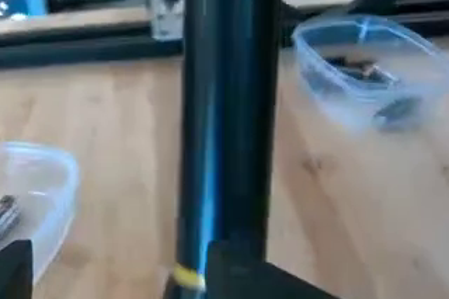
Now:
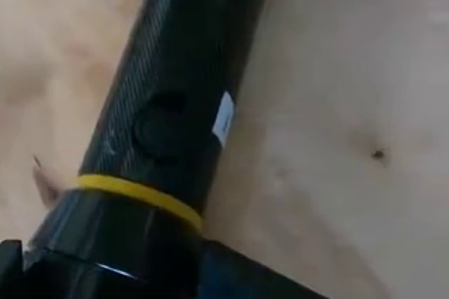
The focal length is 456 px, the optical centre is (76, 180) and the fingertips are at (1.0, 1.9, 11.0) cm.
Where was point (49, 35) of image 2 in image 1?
[104, 244]
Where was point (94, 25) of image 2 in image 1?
[125, 254]
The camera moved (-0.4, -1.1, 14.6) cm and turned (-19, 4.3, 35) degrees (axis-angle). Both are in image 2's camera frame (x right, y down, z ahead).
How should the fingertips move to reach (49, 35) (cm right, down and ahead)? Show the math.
In image 1: (104, 244)
Lens distortion: small
Without the rotation = (104, 244) rotated by (19, -4.3, -35) degrees = (58, 83)
Parallax in y = 83 - 35 = 48 px
Pixels from centre = 83 - 180 = -97 px
Depth = (focal length × move down - pixels from centre × move ahead) / parallax = (456 × (-1.1) - (-97) × 14.6) / 48 = (-501.6 - (-1416.2)) / 48 = 914.6 / 48 = 19.1 cm
Right of the camera = (x - centre x) × depth / focal length = (49 - 76) × 19.1 / 456 = -1.1 cm
Down from the camera = (y - centre y) × depth / focal length = (35 - 180) × 19.1 / 456 = -6.1 cm
Offset = (right, down, depth) - fingertips = (-1.1, -6.1, 19.1) - (1.0, 1.9, 11.0) = (-2.1, -8.0, 8.1) cm
Between the fingers? no
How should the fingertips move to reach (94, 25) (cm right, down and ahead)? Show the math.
In image 1: (125, 254)
Lens distortion: small
Without the rotation = (125, 254) rotated by (19, -4.3, -35) degrees = (81, 79)
Parallax in y = 79 - 25 = 54 px
Pixels from centre = 79 - 180 = -101 px
Depth = (focal length × move down - pixels from centre × move ahead) / parallax = (456 × (-1.1) - (-101) × 14.6) / 54 = (-501.6 - (-1474.6)) / 54 = 973 / 54 = 18.0 cm
Right of the camera = (x - centre x) × depth / focal length = (94 - 76) × 18.0 / 456 = 0.7 cm
Down from the camera = (y - centre y) × depth / focal length = (25 - 180) × 18.0 / 456 = -6.1 cm
Offset = (right, down, depth) - fingertips = (0.7, -6.1, 18.0) - (1.0, 1.9, 11.0) = (-0.3, -8.0, 7.0) cm
Between the fingers? no
